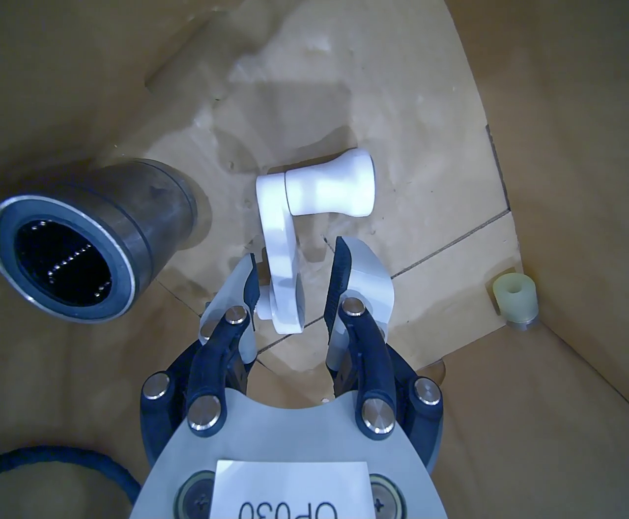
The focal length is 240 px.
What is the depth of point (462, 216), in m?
0.149
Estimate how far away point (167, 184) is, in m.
0.118
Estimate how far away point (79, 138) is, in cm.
9.6
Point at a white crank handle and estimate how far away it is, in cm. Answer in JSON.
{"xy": [325, 189], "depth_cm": 11.1}
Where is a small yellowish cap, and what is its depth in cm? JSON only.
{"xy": [514, 295], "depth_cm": 16.0}
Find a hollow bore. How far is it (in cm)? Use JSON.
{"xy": [94, 235], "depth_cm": 7.6}
